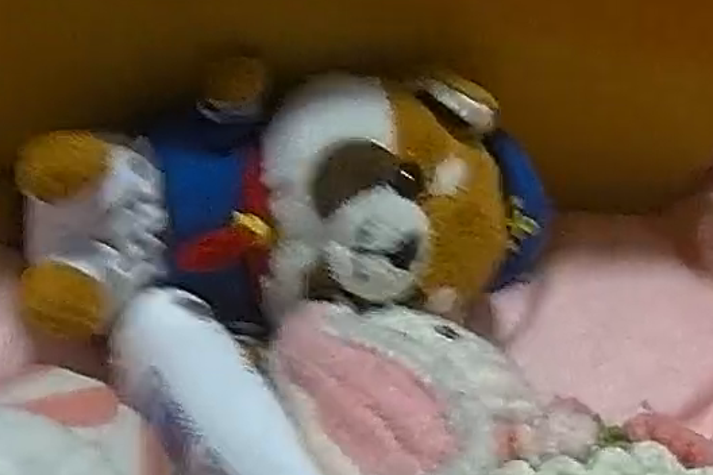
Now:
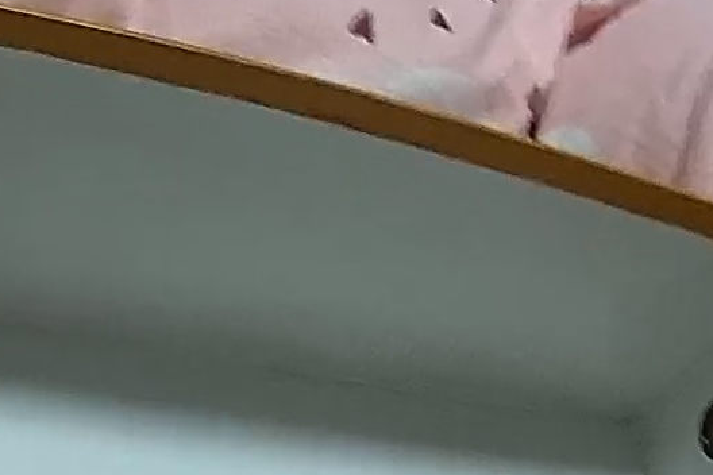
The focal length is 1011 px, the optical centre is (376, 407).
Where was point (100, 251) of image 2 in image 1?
out of view
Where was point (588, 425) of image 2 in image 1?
out of view
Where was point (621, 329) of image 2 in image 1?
out of view
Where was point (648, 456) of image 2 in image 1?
out of view
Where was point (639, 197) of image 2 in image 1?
out of view
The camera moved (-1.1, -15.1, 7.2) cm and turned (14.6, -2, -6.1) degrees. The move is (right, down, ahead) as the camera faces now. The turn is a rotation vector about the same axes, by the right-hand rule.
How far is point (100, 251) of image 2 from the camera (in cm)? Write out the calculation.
Match in image 1: out of view, so can't triangulate
Estimated depth ≈ 27.9 cm
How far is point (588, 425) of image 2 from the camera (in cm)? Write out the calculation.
Match in image 1: out of view, so can't triangulate
Estimated depth ≈ 38.0 cm
